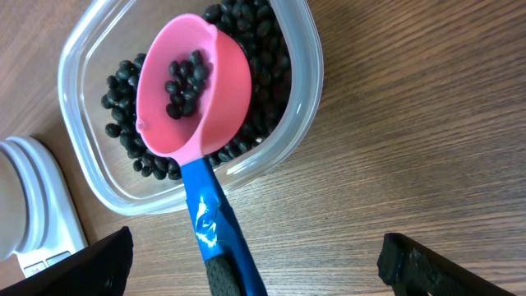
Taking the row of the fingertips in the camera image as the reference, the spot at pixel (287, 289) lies below it.
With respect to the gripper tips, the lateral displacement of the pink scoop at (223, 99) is 1.7 cm left.
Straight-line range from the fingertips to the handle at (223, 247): 1.5 cm.
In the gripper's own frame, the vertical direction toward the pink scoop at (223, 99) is up.
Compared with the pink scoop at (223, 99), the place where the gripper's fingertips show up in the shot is lower.
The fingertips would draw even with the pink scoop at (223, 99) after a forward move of 4.8 cm.
